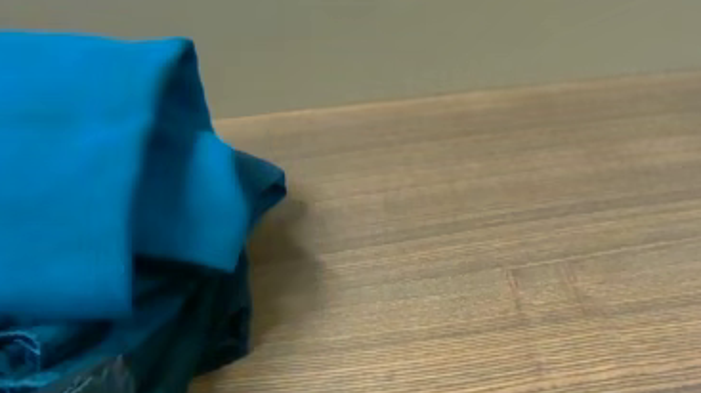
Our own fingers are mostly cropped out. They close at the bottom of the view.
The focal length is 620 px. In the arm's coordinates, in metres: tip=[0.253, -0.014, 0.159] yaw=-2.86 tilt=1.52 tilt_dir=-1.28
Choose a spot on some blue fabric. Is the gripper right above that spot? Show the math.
Blue fabric: pixel (31, 165)
Going straight down, the gripper lands: below the picture
Offset right in the picture ≈ -0.187 m
Offset up in the picture ≈ 0.176 m
Picture right, in the arm's axes = (cos(yaw), sin(yaw)) = (cos(-2.86), sin(-2.86)) = (-0.961, -0.278)
Picture up, in the arm's axes = (-sin(yaw), cos(yaw)) = (0.278, -0.961)
Move = offset right · picture right + offset up · picture up = -0.187 · (-0.961, -0.278) + 0.176 · (0.278, -0.961) = (0.229, -0.117) m
Target = tip + move = (0.253, -0.014) + (0.229, -0.117) = (0.482, -0.131) m
Distance to move = √(0.229² + (-0.117)²) = 0.257 m
Lined up (within 0.02 m)? 0.257 ≥ 0.02, so no
